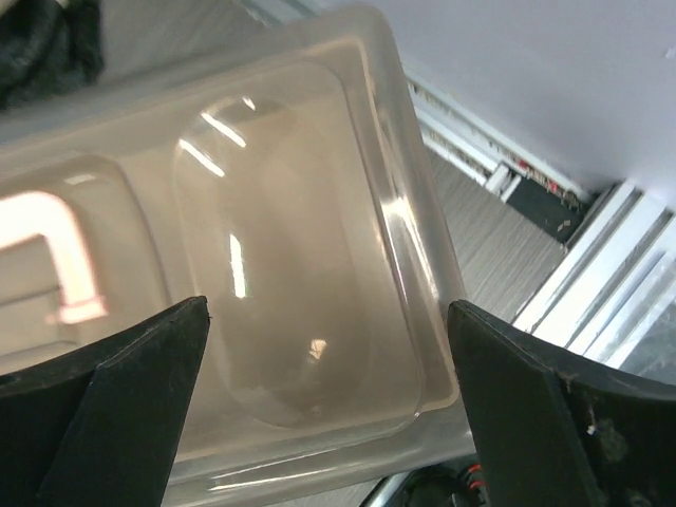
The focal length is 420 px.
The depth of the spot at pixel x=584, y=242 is 352 millimetres.
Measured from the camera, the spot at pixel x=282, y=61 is 160 millimetres away.
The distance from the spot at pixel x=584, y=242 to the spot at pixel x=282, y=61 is 310 millimetres.
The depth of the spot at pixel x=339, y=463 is 154 millimetres.
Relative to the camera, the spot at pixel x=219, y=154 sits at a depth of 162 millimetres.
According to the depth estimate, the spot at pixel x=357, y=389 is 155 millimetres from the camera.
